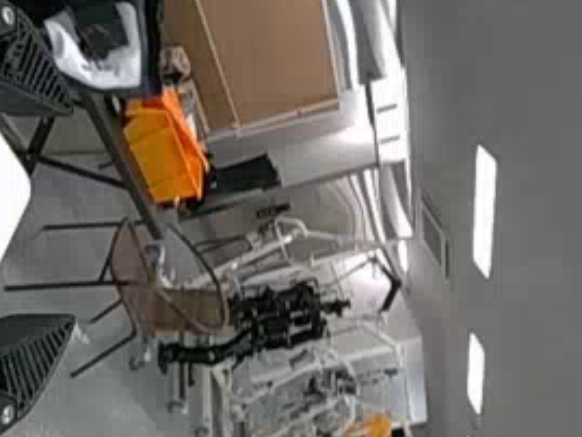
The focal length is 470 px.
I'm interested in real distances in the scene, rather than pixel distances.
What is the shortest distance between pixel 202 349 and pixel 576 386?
2.624 m

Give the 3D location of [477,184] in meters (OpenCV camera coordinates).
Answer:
(1.526, -0.281, 4.128)

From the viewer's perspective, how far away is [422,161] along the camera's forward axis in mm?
5199

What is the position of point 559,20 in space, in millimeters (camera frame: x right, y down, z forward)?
(1421, -1064, 2687)

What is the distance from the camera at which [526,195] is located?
3.481m

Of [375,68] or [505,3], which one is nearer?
[505,3]

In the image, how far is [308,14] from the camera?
3392mm

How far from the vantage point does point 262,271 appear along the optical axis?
4543mm

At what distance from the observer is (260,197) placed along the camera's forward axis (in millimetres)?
5179

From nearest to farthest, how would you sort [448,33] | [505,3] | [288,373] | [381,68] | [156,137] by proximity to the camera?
1. [156,137]
2. [505,3]
3. [448,33]
4. [381,68]
5. [288,373]

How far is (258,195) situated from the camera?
204.06 inches

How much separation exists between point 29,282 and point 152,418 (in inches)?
53.32

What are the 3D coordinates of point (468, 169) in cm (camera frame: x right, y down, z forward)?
(150.3, -42.1, 425.4)

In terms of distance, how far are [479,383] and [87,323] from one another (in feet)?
14.784

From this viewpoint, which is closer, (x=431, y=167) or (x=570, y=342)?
(x=570, y=342)

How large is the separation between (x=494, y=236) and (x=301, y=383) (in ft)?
7.852

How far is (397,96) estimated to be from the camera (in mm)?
4659

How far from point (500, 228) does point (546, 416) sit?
1604 millimetres

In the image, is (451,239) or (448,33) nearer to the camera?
(448,33)

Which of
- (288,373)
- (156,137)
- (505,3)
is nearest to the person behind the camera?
(156,137)

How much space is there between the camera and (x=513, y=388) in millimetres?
4602

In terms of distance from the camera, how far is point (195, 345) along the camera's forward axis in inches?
145.33

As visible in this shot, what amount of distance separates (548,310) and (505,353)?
3.538 feet
